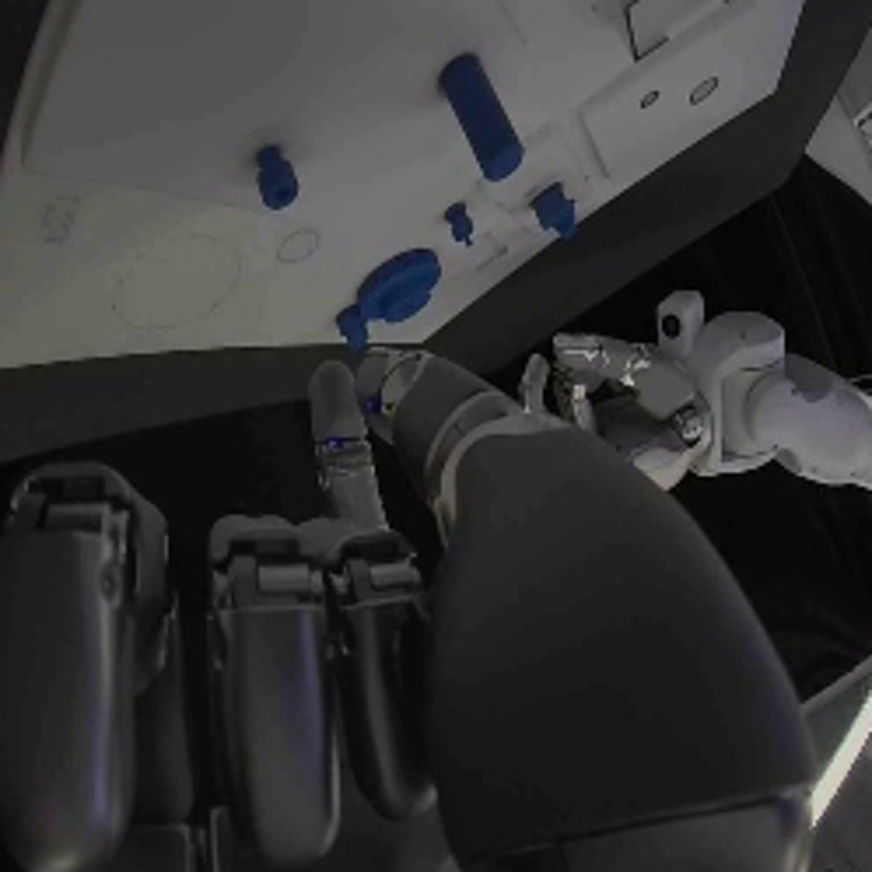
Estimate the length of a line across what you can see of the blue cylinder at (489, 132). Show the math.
Actual size ≈ 4.1 cm
Endpoints: (454, 60), (509, 174)
Apparent size = √((509 - 454)² + (174 - 60)²) = 127 px
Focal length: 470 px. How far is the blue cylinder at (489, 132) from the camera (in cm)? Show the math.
Distance from the camera = focal length · actual size / apparent size = 470 · 4.1 / 127 = 15.2 cm
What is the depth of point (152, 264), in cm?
16.8
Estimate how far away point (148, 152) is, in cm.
11.3
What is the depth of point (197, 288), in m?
0.201
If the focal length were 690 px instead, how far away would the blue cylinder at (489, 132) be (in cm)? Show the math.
Distance from the camera = focal length · actual size / apparent size = 690 · 4.1 / 127 = 22.3 cm
